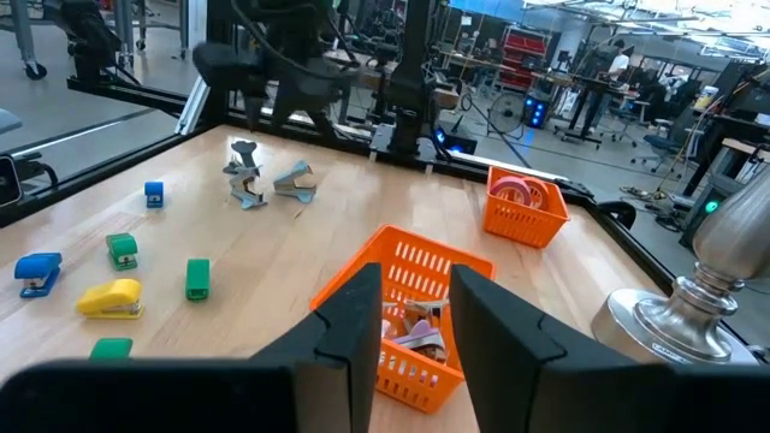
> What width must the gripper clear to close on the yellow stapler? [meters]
0.027 m.
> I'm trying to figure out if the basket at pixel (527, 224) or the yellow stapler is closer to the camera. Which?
The yellow stapler.
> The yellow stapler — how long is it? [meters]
0.039 m.
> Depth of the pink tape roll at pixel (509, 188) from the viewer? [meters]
0.586 m.
